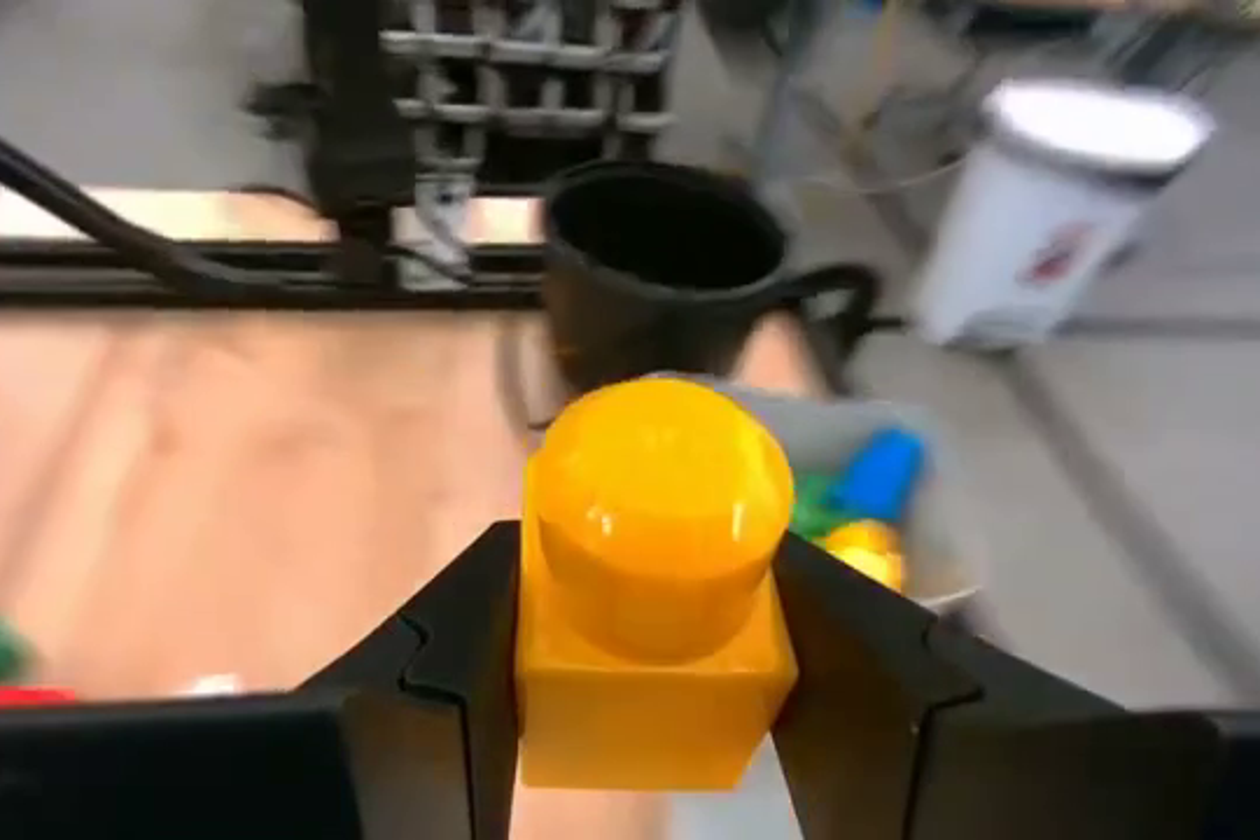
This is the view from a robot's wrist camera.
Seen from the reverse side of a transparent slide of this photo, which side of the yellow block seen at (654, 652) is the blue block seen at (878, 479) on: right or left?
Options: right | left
left
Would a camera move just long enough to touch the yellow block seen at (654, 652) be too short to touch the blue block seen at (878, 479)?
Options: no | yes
yes
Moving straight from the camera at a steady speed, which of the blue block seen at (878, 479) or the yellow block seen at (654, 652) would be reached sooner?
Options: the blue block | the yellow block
the yellow block
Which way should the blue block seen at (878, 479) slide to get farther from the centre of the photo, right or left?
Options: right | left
right
